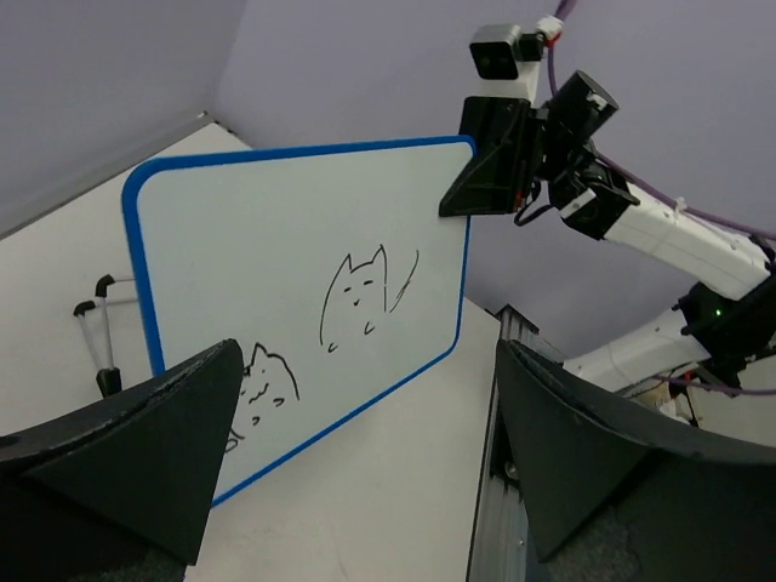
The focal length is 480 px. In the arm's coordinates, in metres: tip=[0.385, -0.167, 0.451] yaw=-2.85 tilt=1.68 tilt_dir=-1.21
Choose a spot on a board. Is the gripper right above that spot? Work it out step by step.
Board: pixel (313, 255)
Going straight down, the gripper lands: below the picture
Error right in the picture ≈ -0.001 m
Error up in the picture ≈ 0.141 m
Picture right, in the arm's axes = (cos(yaw), sin(yaw)) = (cos(-2.85), sin(-2.85)) = (-0.958, -0.287)
Picture up, in the arm's axes = (-sin(yaw), cos(yaw)) = (0.287, -0.958)
Move = error right × picture right + error up × picture up = -0.001 × (-0.958, -0.287) + 0.141 × (0.287, -0.958) = (0.041, -0.135) m
Target = tip + move = (0.385, -0.167) + (0.041, -0.135) = (0.426, -0.302) m
Length of the move = √(0.041² + (-0.135)²) = 0.141 m
Lined up (within 0.02 m)? 0.141 ≥ 0.02, so no
